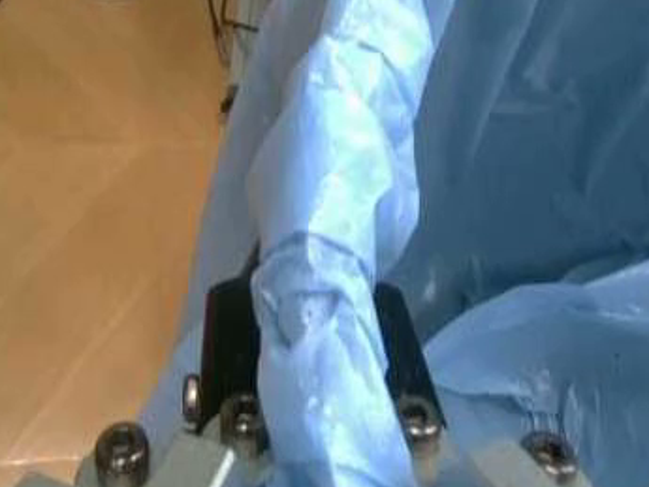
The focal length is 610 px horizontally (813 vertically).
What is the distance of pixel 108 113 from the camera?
1024 mm

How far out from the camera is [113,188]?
3.201 feet

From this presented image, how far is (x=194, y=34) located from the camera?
113.9 centimetres

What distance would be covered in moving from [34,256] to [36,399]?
17.3 centimetres

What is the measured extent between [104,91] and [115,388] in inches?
16.14

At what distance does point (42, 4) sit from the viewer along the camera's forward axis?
1065 mm

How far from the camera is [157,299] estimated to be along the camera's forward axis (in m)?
0.93

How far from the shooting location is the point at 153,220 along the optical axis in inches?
38.40

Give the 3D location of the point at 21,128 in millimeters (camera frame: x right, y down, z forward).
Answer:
(-506, -145, 967)

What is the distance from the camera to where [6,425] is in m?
0.80

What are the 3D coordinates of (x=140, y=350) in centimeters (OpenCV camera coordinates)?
(-27.8, 12.1, 89.1)

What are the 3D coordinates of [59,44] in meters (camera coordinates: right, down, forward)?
(-0.475, -0.269, 1.047)

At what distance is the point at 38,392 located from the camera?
0.83m

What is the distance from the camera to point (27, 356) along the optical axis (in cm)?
83.8

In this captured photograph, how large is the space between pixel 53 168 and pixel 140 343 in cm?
27.2
